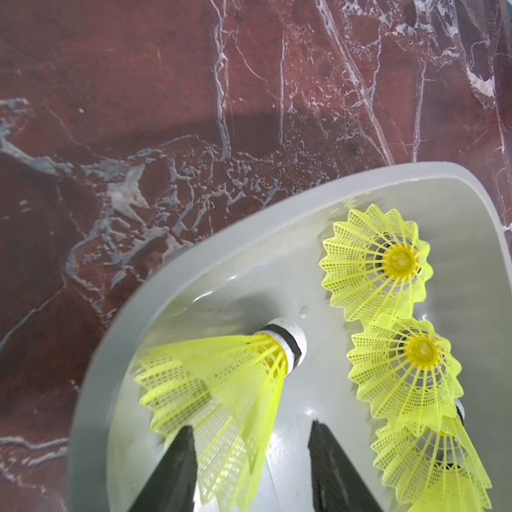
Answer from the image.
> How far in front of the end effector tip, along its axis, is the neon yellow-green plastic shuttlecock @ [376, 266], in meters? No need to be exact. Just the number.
0.10
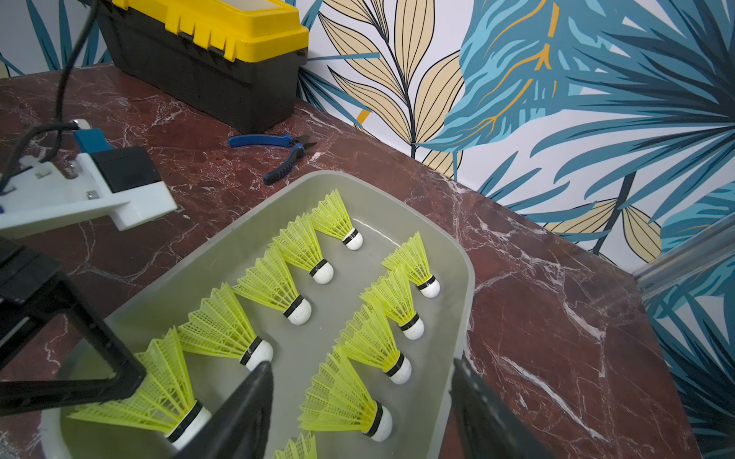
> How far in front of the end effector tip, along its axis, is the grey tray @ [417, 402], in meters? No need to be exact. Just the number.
0.09
